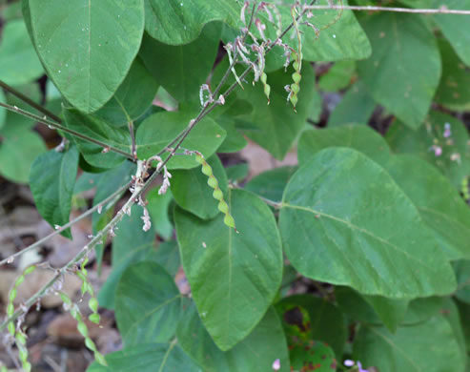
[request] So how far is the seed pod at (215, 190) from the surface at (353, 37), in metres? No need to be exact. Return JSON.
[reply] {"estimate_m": 0.10}
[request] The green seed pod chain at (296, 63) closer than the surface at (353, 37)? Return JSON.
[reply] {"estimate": true}
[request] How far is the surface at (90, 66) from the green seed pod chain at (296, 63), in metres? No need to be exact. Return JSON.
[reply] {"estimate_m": 0.08}
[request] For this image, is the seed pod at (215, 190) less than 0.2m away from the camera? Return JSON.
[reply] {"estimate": false}
